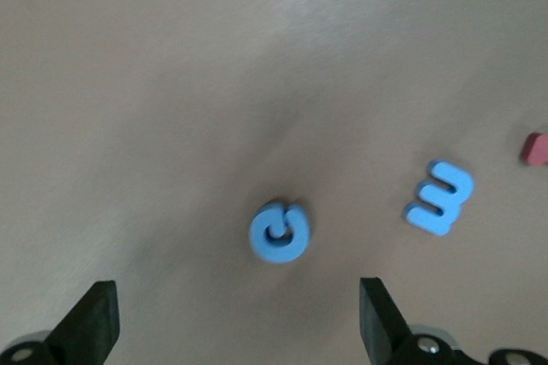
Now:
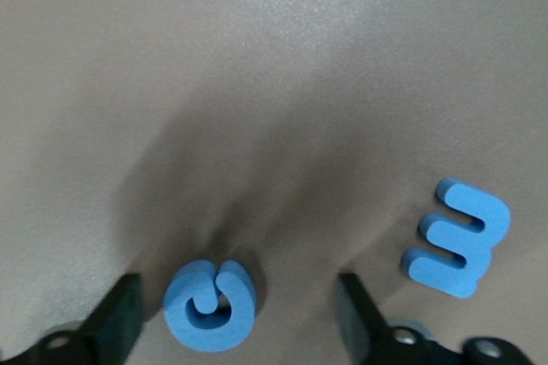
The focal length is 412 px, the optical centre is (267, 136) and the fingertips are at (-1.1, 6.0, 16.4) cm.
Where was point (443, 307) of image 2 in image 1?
[427, 243]
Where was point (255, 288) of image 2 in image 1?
[309, 222]
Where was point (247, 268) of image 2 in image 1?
[305, 209]
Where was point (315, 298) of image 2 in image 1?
[346, 233]
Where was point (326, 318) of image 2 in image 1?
[354, 247]
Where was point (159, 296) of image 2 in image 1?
[244, 224]
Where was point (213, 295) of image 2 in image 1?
[282, 225]
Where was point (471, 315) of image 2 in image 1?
[444, 249]
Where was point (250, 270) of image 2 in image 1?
[307, 211]
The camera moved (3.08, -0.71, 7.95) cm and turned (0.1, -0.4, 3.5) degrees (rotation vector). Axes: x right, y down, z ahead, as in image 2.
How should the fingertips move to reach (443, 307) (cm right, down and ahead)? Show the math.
In image 1: (427, 243)
Lens distortion: small
Corrected for the turn = (427, 243) rotated by (-0.1, 0.4, -3.5) degrees = (437, 234)
Disparity in y = 234 - 307 = -73 px
Pixels from centre = 234 - 136 = 98 px
Depth = (focal length * move down - pixels from centre * move ahead) / disparity = (412 * (-0.71) - 98 * 7.95) / (-73) = (-292.52 - 779.1) / (-73) = -1071.62 / (-73) = 14.7 cm
Right of the camera ≈ 6.4 cm
Down from the camera ≈ 6.2 cm
From the fingertips = (right, down, depth) - fingertips = (6.4, 6.2, 14.7) - (-1.1, 6.0, 16.4) = (7.5, 0.2, -1.7) cm
Between the fingers? no
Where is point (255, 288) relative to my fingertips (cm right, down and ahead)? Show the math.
In image 1: (309, 222)
Lens distortion: small
Corrected for the turn = (309, 222) rotated by (-0.1, 0.4, -3.5) degrees = (317, 220)
Disparity in y = 220 - 288 = -68 px
Pixels from centre = 220 - 136 = 84 px
Depth = (focal length * move down - pixels from centre * move ahead) / disparity = (412 * (-0.71) - 84 * 7.95) / (-68) = (-292.52 - 667.8) / (-68) = -960.32 / (-68) = 14.1 cm
Right of the camera = (x - centre x) * depth / focal length = (255 - 267) * 14.1 / 412 = -0.4 cm
Down from the camera = (y - centre y) * depth / focal length = (288 - 136) * 14.1 / 412 = 5.2 cm
From the fingertips = (right, down, depth) - fingertips = (-0.4, 5.2, 14.1) - (-1.1, 6.0, 16.4) = (0.7, -0.8, -2.3) cm
Between the fingers? yes
